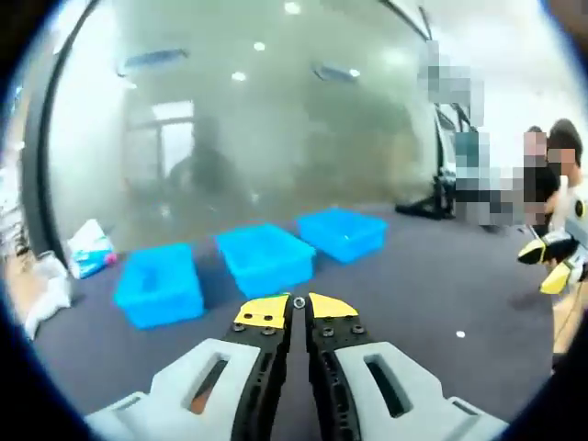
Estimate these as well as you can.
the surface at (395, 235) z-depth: 44.5 centimetres
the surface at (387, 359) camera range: 4.9 centimetres
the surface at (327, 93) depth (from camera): 58.6 centimetres
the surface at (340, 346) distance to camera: 5.9 centimetres
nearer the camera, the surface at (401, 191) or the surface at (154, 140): The surface at (154, 140)
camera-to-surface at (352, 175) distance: 71.1 centimetres
